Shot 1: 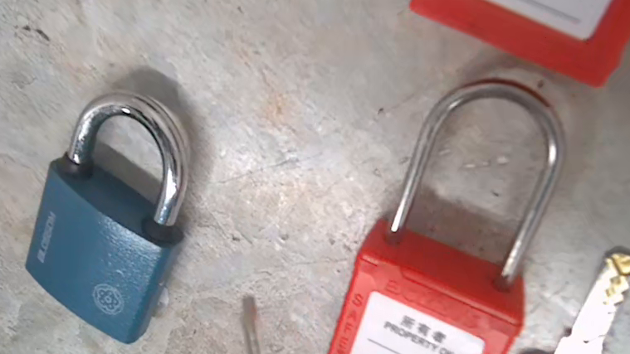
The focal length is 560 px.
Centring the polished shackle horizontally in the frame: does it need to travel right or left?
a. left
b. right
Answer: a
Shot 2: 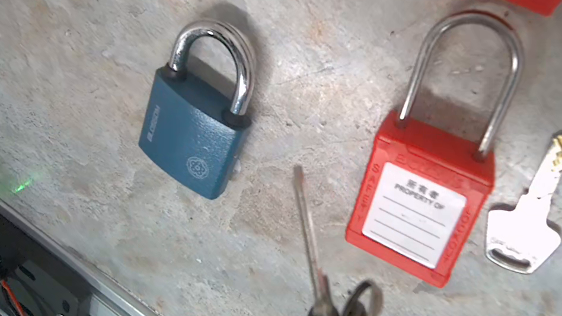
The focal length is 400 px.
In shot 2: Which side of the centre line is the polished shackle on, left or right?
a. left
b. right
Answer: b
